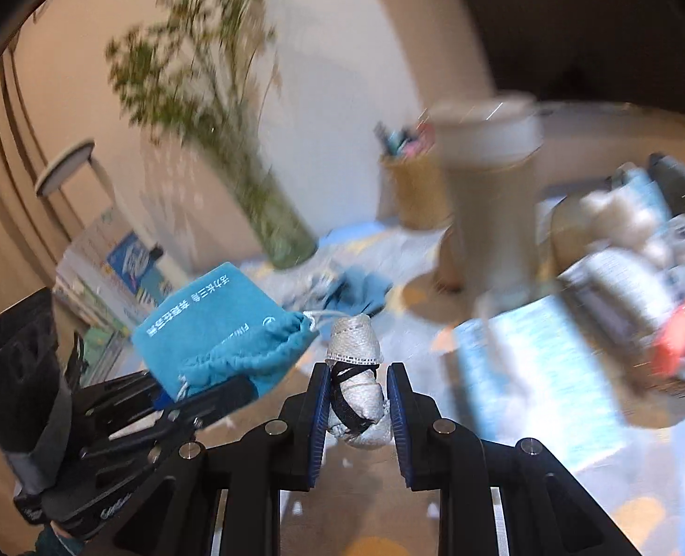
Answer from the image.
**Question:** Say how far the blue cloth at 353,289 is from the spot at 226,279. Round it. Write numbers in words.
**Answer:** twenty centimetres

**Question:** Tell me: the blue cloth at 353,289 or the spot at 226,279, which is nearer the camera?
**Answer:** the spot at 226,279

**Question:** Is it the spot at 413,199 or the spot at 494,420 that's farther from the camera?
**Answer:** the spot at 413,199

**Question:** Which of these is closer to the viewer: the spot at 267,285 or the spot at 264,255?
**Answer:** the spot at 267,285

